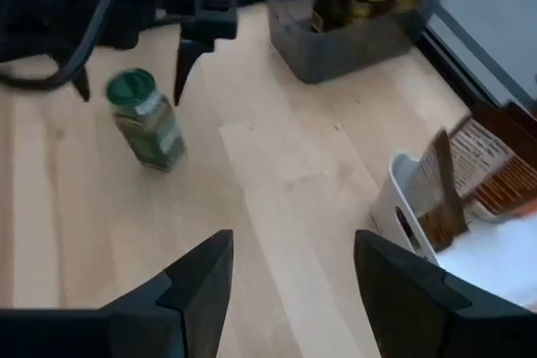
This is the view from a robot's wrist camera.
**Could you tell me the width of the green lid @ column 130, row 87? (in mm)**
That'd be about 42 mm.

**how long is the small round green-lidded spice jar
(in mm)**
Around 113 mm long.

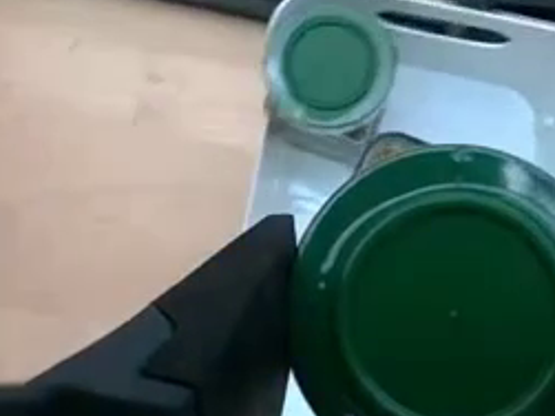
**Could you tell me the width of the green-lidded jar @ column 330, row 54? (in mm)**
That'd be about 44 mm.

